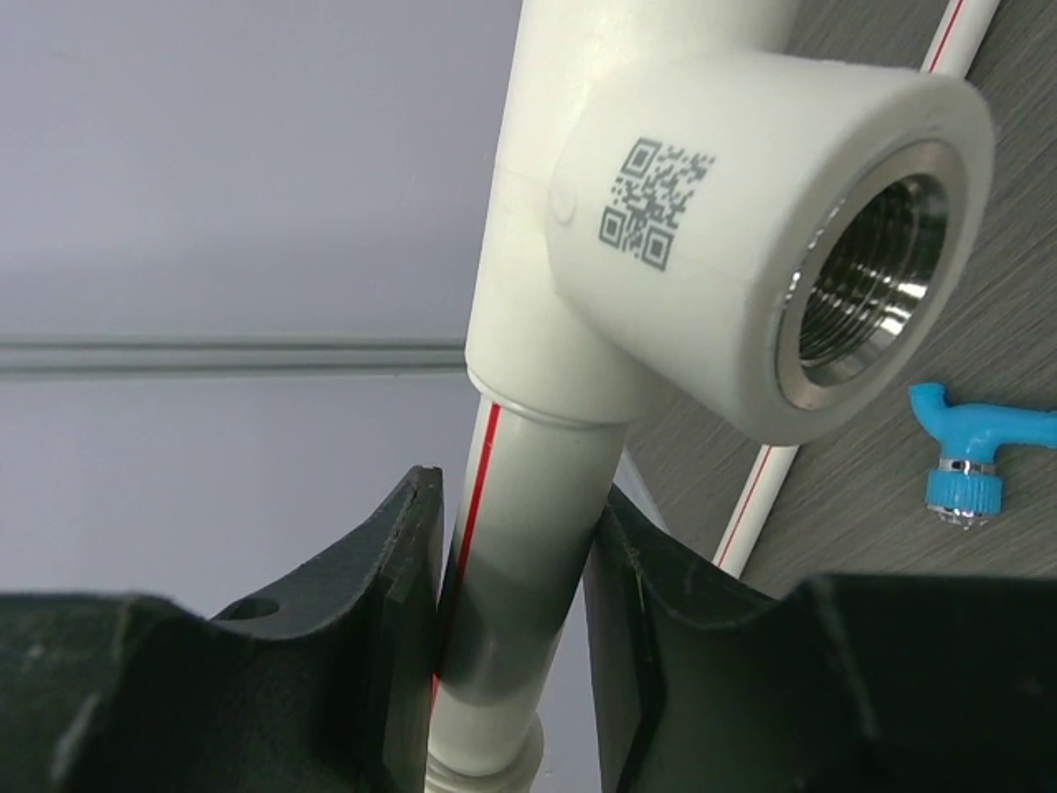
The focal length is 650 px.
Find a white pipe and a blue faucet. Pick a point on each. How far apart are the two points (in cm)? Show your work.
White pipe: at (945, 50), depth ≈ 38.5 cm
Blue faucet: at (970, 433), depth ≈ 37.5 cm
Offset in the image plane ≈ 23.0 cm
Depth offset = 38.5 - 37.5 = 1.0 cm
Total distance = √(offset in the image plane² + depth offset²) = √(23.0² + 1.0²) = 23.0 cm
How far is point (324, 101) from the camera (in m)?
0.481
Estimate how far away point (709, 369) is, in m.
0.071
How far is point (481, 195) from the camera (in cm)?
60.5
